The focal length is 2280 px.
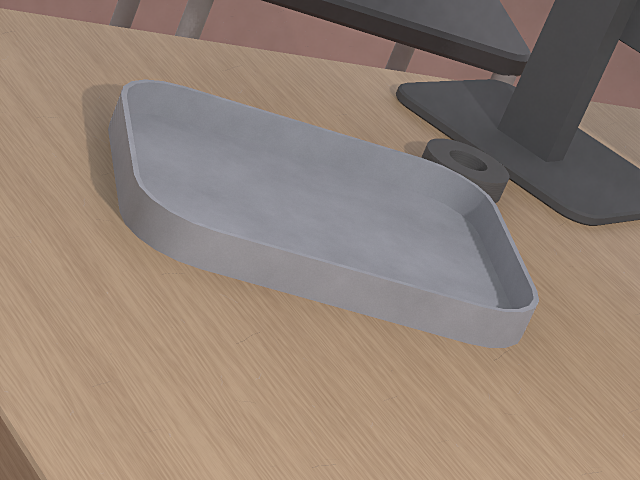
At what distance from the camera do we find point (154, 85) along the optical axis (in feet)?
5.369

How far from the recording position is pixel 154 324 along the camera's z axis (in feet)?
4.476

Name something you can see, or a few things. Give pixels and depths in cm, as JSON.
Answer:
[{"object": "tray", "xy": [316, 214], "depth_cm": 160.0}]

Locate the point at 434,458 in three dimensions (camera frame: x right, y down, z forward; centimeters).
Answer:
(6.8, 12.9, 134.7)

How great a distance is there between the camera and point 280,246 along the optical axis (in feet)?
5.013

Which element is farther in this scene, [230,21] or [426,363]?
[230,21]

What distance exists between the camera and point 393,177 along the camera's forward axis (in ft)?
5.593

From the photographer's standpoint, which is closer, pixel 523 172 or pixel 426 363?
pixel 426 363

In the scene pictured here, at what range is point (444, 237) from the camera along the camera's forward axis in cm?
165.2

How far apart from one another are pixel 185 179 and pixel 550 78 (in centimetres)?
40.9

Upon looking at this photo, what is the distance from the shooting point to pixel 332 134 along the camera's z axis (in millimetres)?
1681

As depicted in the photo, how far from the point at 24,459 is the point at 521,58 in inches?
63.13

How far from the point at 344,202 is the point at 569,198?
0.803ft

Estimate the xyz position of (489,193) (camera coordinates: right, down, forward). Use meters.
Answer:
(0.130, -0.036, 1.748)

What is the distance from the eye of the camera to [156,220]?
145.3 centimetres

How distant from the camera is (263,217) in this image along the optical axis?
61.43 inches

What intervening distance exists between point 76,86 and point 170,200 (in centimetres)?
16.9

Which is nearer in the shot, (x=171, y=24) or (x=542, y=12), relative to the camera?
(x=171, y=24)
